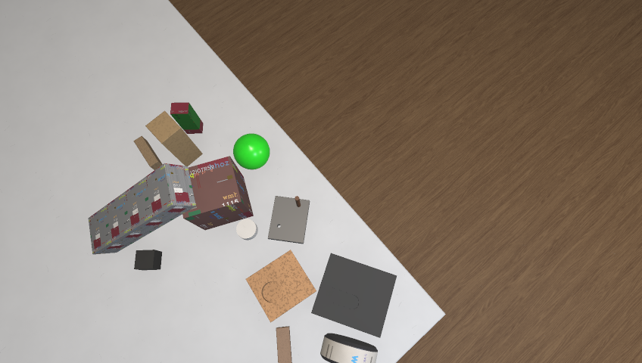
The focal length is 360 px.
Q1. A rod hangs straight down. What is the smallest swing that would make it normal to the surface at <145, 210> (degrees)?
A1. 35°

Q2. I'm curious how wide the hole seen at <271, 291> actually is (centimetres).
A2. 3.3 cm

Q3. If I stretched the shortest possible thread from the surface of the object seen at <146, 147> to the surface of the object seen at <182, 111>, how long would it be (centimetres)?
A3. 7.0 cm

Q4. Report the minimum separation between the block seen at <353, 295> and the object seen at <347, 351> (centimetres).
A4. 1.4 cm

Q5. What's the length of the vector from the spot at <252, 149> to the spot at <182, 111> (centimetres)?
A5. 13.9 cm

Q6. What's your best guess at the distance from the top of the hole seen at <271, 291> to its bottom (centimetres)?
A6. 1.4 cm

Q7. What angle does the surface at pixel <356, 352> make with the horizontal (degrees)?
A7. 8°

